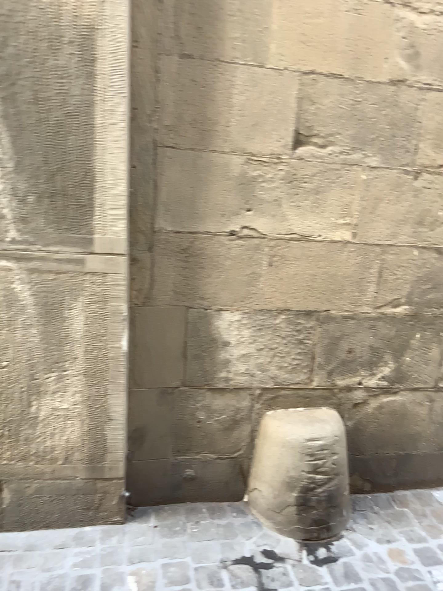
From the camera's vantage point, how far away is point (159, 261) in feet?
6.20

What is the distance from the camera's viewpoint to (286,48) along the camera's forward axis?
5.82 feet

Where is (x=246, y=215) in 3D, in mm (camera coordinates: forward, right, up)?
(1899, 94, 305)

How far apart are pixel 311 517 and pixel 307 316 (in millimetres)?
817

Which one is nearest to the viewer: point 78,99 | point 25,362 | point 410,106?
point 78,99

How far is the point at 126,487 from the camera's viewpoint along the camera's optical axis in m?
2.09

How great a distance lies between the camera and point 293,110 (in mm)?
1834

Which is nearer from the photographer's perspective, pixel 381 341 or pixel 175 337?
pixel 175 337

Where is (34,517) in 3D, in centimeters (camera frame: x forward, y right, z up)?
(197, -75, -89)

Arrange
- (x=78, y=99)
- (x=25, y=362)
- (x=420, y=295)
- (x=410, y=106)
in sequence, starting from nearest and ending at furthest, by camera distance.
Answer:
(x=78, y=99)
(x=25, y=362)
(x=410, y=106)
(x=420, y=295)

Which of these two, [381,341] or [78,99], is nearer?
[78,99]

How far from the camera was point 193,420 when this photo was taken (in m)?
2.08

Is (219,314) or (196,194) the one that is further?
(219,314)

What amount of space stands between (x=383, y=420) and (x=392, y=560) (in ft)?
1.88

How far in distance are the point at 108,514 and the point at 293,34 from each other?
198 centimetres

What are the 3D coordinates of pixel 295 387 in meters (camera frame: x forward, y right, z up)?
(2.13, 0.32, -0.41)

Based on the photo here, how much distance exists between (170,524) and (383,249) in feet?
4.71

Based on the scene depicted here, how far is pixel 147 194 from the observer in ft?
5.95

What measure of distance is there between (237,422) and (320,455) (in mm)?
370

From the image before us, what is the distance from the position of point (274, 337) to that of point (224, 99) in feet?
3.12

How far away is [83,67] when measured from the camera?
156 cm

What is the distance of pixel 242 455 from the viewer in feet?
7.11

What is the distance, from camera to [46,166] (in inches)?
64.2
